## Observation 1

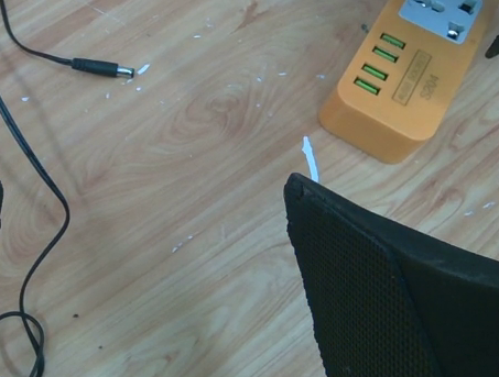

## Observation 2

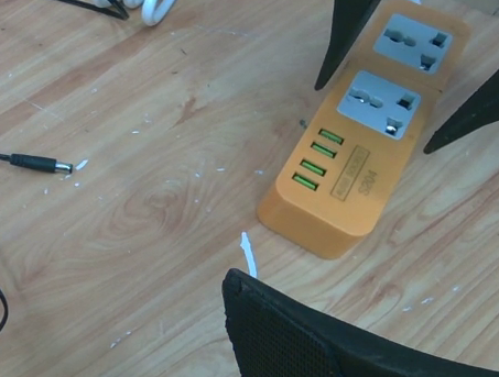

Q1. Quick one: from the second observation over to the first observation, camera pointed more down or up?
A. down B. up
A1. A

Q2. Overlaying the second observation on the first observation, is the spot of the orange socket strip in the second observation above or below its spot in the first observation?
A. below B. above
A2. A

